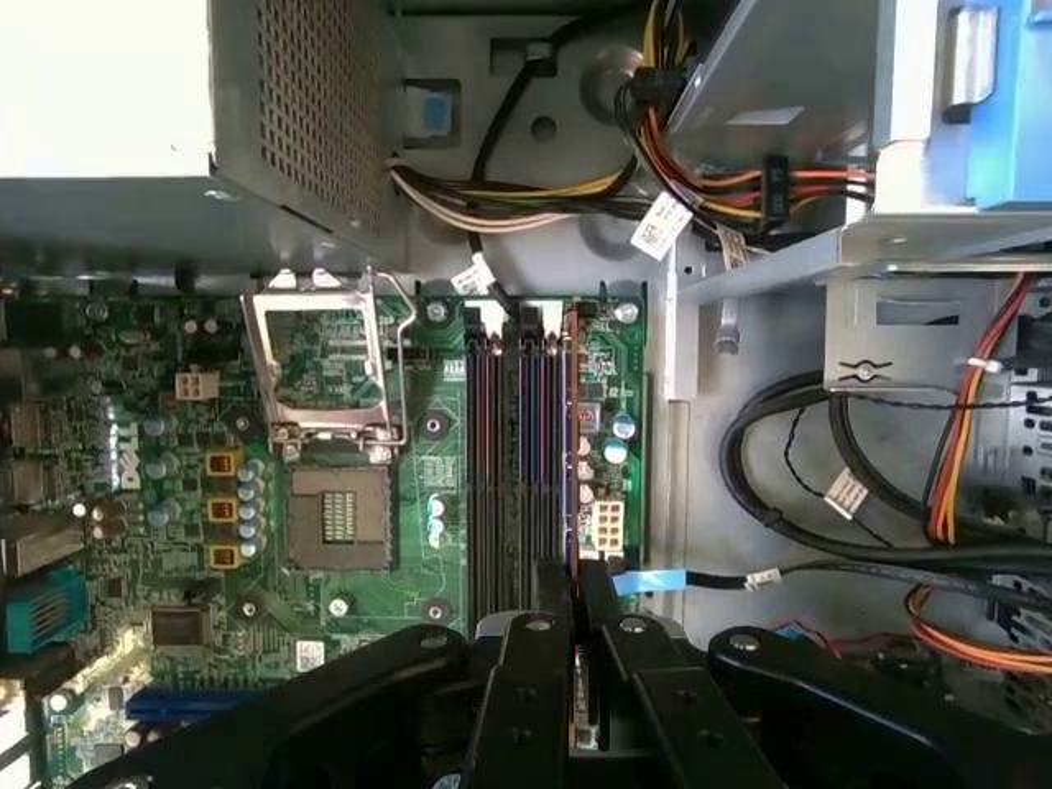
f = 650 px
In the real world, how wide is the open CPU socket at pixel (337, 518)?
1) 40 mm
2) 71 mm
1)
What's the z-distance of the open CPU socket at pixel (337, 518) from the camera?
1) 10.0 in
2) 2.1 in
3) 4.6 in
1)
